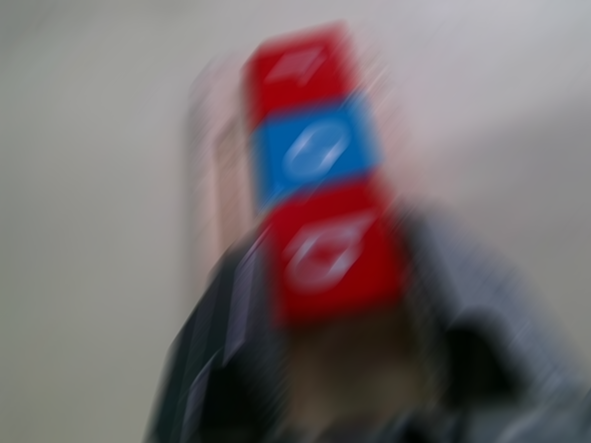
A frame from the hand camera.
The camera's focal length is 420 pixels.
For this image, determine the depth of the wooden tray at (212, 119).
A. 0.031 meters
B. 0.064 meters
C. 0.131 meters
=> C. 0.131 meters
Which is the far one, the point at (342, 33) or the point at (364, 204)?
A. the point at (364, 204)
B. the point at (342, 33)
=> B. the point at (342, 33)
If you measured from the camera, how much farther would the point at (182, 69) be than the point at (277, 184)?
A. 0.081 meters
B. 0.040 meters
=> B. 0.040 meters
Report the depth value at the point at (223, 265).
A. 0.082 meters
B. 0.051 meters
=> A. 0.082 meters
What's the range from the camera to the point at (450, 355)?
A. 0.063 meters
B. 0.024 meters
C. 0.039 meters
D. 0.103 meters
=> A. 0.063 meters
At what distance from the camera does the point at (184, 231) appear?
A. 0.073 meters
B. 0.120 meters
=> B. 0.120 meters
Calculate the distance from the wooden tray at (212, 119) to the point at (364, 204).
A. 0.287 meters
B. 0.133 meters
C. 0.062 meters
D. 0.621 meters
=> C. 0.062 meters
